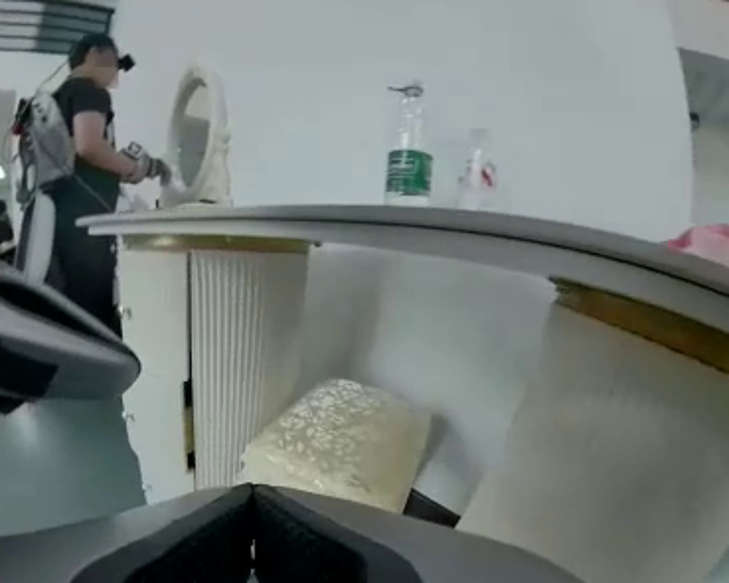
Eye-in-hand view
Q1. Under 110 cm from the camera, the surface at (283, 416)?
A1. Yes.

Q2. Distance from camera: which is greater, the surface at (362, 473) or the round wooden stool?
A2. I don't see a round wooden stool.

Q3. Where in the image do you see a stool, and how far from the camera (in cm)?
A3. (340, 439), 46 cm

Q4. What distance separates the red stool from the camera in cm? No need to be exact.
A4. I can't tell, because I don't see any red stool.

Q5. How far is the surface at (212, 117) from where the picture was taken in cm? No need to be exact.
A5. 110 cm.

